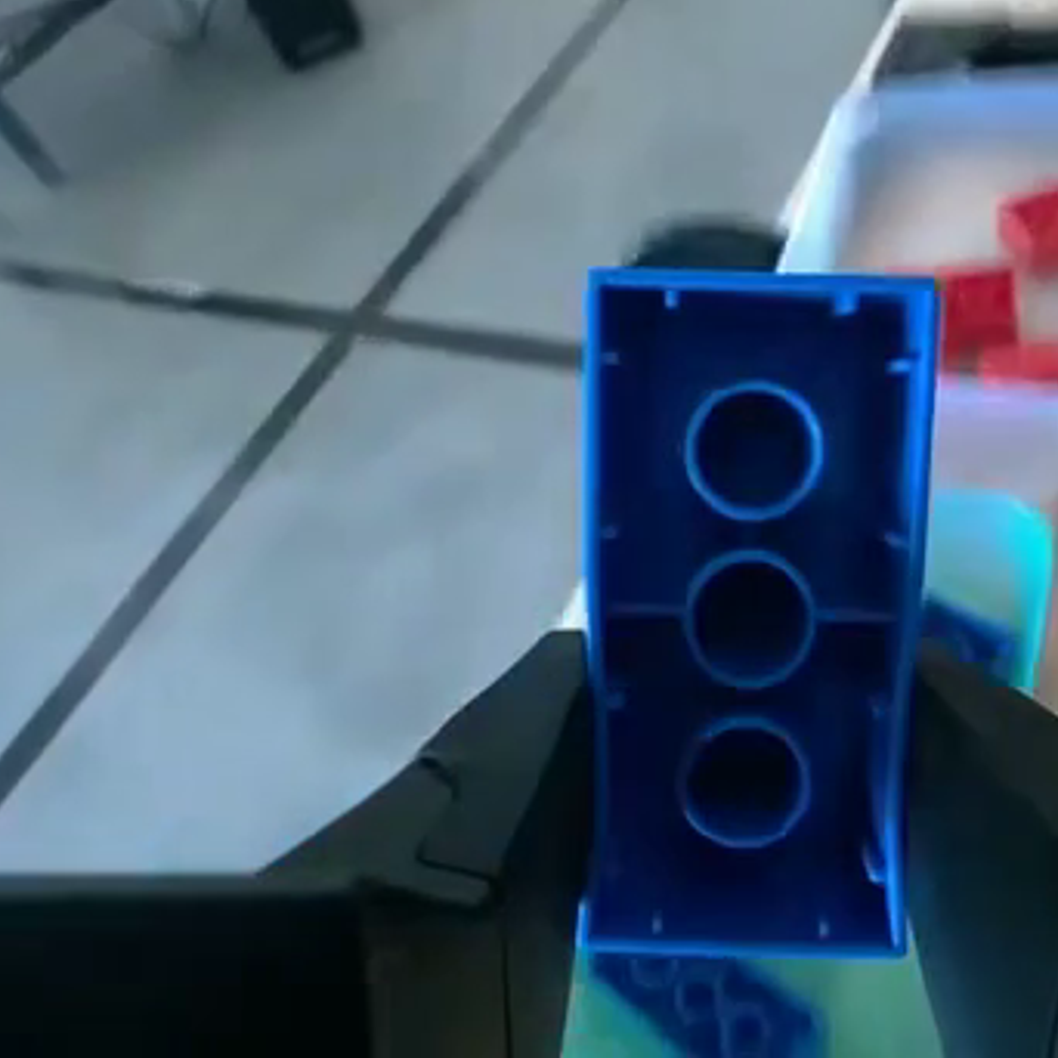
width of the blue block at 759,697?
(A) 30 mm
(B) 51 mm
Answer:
A
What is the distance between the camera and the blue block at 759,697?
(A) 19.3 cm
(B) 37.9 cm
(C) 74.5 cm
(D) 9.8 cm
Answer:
D
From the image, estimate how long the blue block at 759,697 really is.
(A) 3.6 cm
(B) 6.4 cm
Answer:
B
